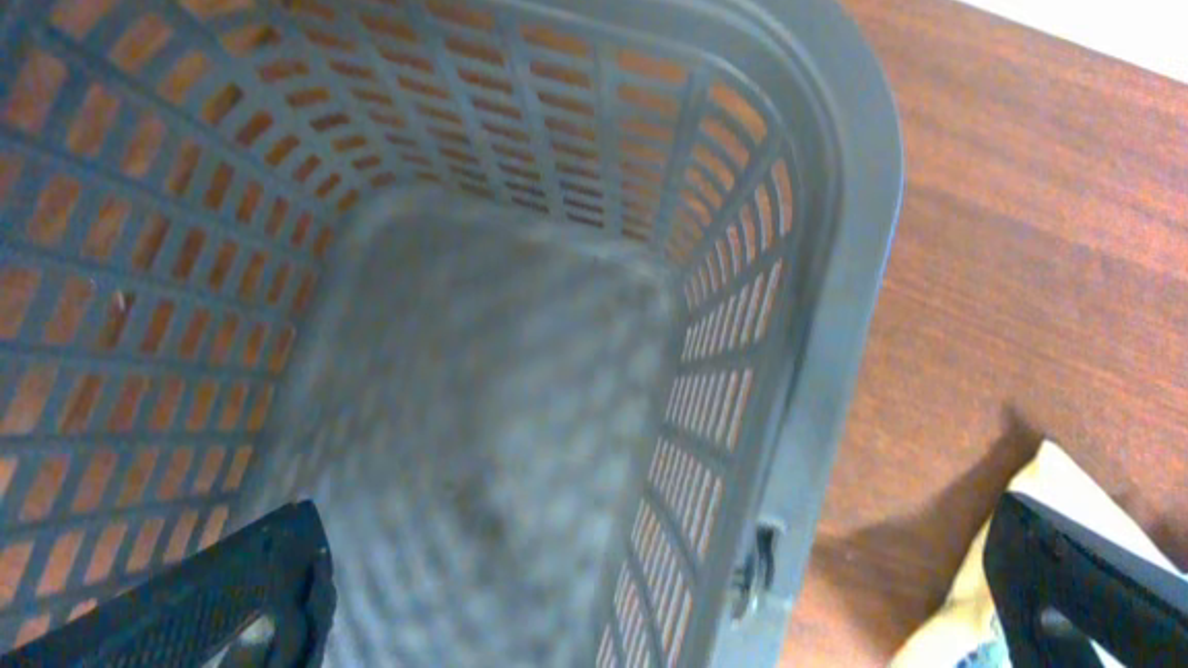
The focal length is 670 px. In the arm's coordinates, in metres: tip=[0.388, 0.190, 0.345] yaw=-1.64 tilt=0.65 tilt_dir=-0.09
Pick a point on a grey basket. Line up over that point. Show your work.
Grey basket: at (450, 182)
Spot straight below the gripper: (652, 453)
Offset right in the picture: about -0.129 m
Offset up in the picture: about 0.166 m
Picture right, in the arm's axes = (cos(yaw), sin(yaw)) = (cos(-1.64), sin(-1.64)) = (-0.069, -0.998)
Picture up, in the arm's axes = (-sin(yaw), cos(yaw)) = (0.998, -0.069)
Move = offset right * picture right + offset up * picture up = -0.129 * (-0.069, -0.998) + 0.166 * (0.998, -0.069) = (0.175, 0.117) m
New position = tip + move = (0.388, 0.190) + (0.175, 0.117) = (0.563, 0.307) m
Length of the move = sqrt(0.175^2 + 0.117^2) = 0.211 m
Lined up to begin with (within 0.02 m)? 0.211 >= 0.02, so no
